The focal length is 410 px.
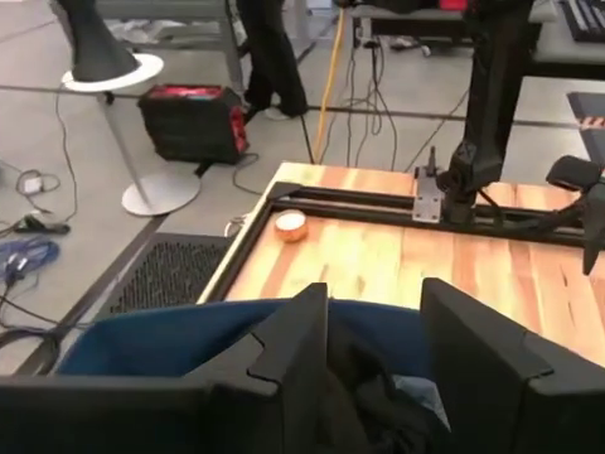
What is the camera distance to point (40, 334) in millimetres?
1526

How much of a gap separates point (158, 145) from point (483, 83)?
209.1cm

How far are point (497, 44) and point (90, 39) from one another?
5.305 feet

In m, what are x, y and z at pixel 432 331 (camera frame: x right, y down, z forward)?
(0.031, 0.025, 0.094)

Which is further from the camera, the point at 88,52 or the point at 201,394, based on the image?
the point at 88,52

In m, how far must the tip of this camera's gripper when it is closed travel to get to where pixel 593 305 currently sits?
0.66

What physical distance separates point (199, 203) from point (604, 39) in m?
1.72

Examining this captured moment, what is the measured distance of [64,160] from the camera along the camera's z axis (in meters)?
2.50

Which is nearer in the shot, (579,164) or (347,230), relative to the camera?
(579,164)

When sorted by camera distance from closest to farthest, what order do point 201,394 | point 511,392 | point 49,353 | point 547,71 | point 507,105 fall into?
point 201,394 < point 511,392 < point 507,105 < point 547,71 < point 49,353

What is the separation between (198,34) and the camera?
8.828 feet

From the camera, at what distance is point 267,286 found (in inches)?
27.05

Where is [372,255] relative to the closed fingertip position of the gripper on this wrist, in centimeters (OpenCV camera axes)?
(10.6, 3.0, 61.1)

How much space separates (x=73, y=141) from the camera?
8.757 feet

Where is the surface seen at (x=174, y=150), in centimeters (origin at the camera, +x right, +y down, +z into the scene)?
(-70.5, -42.5, 235.0)

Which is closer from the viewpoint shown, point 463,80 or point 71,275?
point 71,275

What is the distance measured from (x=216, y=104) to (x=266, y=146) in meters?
0.46

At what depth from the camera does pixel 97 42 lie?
1.66 m

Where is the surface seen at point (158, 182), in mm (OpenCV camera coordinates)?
(-755, -236, 2235)

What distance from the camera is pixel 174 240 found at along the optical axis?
1019mm

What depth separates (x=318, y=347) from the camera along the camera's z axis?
0.298 feet

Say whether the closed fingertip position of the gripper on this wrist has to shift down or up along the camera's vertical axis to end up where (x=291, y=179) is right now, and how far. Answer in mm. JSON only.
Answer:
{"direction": "up", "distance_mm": 123}

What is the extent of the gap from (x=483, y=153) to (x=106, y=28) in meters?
1.63

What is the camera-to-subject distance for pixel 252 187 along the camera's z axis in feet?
7.05

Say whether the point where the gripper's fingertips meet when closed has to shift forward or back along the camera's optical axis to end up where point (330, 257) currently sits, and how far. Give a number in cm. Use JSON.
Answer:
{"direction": "forward", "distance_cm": 61.5}

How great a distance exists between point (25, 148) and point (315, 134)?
1.77 metres

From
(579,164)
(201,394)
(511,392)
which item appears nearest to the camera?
(201,394)
